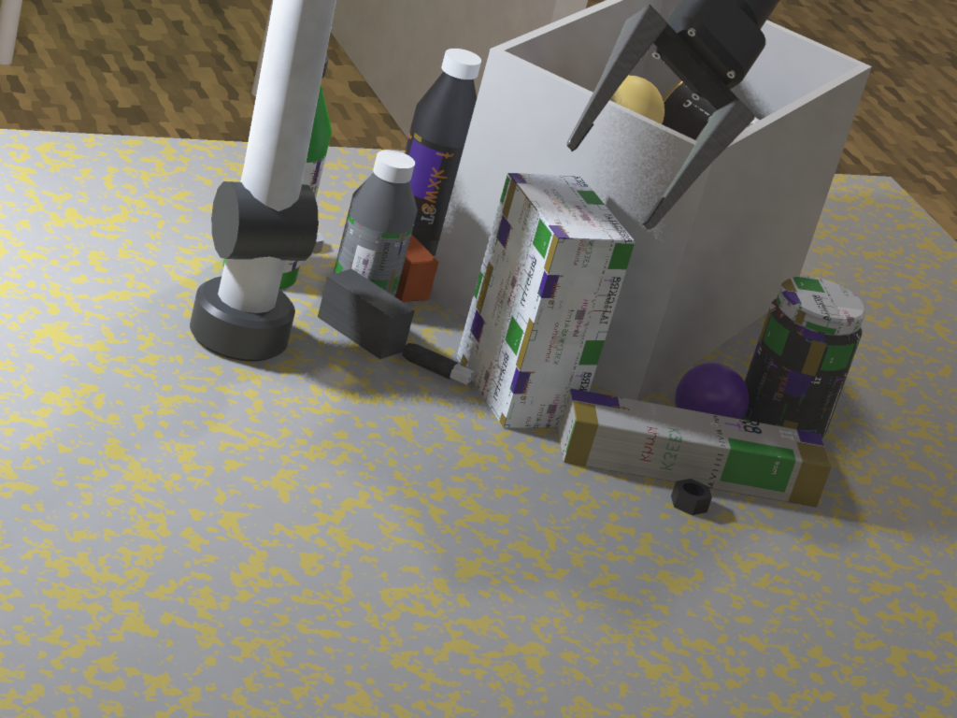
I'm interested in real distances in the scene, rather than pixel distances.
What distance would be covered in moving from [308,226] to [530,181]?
0.170 metres

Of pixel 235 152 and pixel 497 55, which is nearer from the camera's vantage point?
pixel 497 55

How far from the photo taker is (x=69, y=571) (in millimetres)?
1652

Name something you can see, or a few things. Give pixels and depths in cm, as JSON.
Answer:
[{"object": "box", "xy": [692, 448], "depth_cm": 192.0}, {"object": "bottle", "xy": [380, 222], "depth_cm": 199.9}]

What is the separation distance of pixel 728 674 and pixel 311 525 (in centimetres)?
29.8

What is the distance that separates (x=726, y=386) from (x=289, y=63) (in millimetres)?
418

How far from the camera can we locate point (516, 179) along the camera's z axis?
1934 mm

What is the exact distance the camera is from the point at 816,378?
6.538 feet

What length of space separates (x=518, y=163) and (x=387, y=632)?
474mm

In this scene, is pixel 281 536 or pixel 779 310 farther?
pixel 779 310

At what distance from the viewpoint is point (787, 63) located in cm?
219.1

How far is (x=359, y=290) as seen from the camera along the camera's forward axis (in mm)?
1994

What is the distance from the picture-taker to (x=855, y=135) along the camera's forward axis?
4.265m

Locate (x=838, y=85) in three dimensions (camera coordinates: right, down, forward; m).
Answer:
(0.292, -0.221, 2.106)

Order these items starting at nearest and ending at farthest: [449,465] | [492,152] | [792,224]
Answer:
[449,465] → [492,152] → [792,224]

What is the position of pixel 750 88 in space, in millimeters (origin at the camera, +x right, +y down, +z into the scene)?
(232, -231, 2216)

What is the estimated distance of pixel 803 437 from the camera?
1965 mm

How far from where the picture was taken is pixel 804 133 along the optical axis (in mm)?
2084
